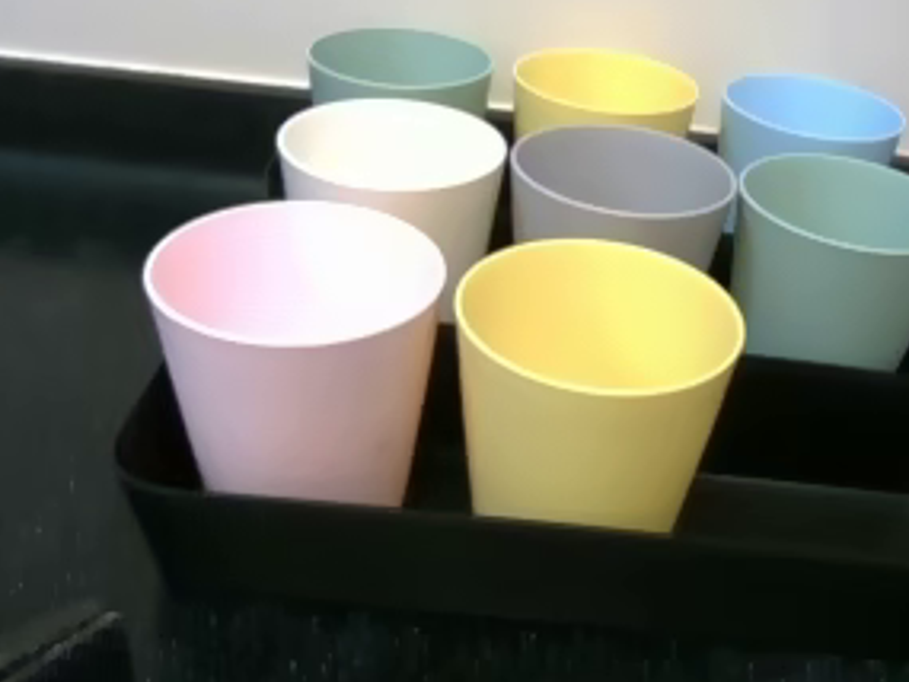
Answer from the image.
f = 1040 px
Q: Splitting the image with a vertical line between the green cup near 830,269 and the yellow cup near 598,323, is the yellow cup near 598,323 in the left or right part?
A. right
B. left
A: B
Q: Which side of the yellow cup near 598,323 would you tap to send it away from the middle of the picture, left or right?
A. right
B. left
A: B
Q: To slide the black tray near 837,508 toward the centre of the photo, which side of it should you push on, right or left?
A. left
B. right
A: B
Q: Measuring how far the pink cup near 291,285 is from the green cup near 830,269, with the tape's end hooked on the green cup near 830,269, which way does the tape run across the photo: right or left?
A. right
B. left
A: B
